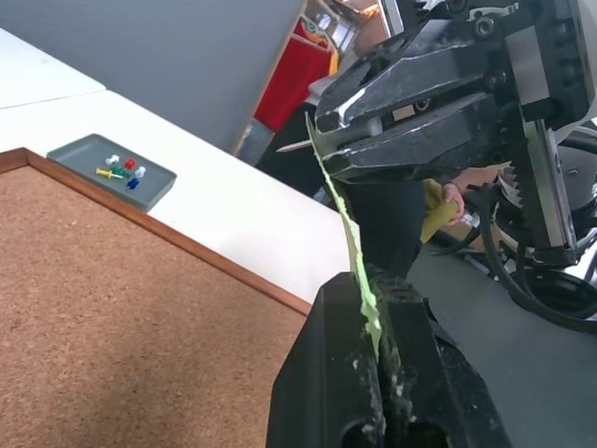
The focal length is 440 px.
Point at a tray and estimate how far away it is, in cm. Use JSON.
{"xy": [83, 155], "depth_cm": 40.3}
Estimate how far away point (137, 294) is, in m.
0.277
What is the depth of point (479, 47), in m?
0.125
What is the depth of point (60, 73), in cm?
57.1
